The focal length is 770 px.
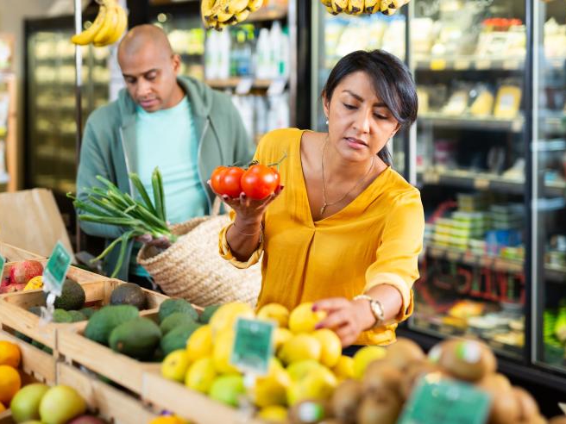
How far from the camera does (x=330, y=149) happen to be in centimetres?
215

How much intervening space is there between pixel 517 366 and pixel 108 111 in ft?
7.86

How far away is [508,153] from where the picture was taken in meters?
4.17

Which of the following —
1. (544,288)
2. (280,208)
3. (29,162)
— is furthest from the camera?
(29,162)

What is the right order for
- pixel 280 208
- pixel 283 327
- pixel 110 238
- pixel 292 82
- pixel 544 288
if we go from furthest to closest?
pixel 292 82
pixel 544 288
pixel 110 238
pixel 280 208
pixel 283 327

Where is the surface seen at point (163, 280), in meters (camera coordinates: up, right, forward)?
(-0.23, -0.40, 2.58)

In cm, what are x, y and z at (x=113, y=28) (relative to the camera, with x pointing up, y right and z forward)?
(84, -77, 350)

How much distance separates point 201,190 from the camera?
333 cm

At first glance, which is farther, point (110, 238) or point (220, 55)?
point (220, 55)

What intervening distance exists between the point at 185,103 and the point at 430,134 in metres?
1.76

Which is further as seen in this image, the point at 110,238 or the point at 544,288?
the point at 544,288

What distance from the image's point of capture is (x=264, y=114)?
5.14 m

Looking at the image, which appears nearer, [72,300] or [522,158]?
[72,300]

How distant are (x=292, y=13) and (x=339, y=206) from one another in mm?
2839

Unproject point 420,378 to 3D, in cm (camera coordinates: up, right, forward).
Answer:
(-25, 21, 115)

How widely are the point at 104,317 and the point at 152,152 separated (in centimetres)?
168

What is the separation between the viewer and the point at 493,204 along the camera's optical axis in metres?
4.31

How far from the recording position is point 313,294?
2087 mm

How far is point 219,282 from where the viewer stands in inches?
103

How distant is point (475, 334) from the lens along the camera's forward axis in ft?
14.1

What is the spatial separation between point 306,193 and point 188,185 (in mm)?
1282

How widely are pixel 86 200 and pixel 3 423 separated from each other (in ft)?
5.38

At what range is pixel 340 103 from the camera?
1.97m
